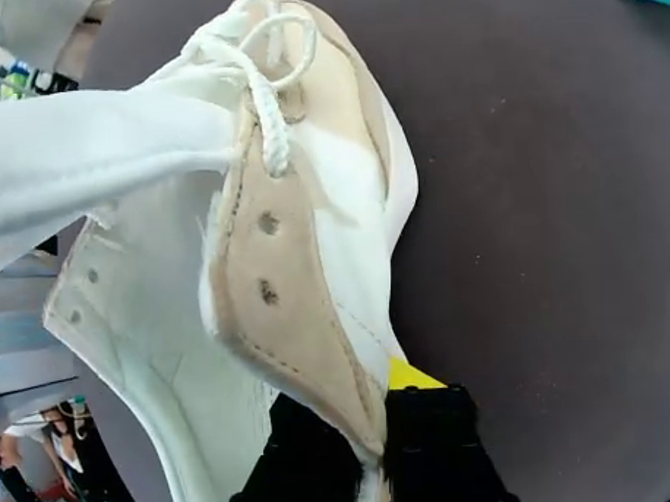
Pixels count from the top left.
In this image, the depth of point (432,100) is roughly 146 millimetres.
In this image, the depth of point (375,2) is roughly 158 millimetres.
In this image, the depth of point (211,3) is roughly 212 millimetres.
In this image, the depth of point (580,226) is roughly 119 millimetres.
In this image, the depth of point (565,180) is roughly 122 millimetres.
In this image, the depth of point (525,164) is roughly 129 millimetres.
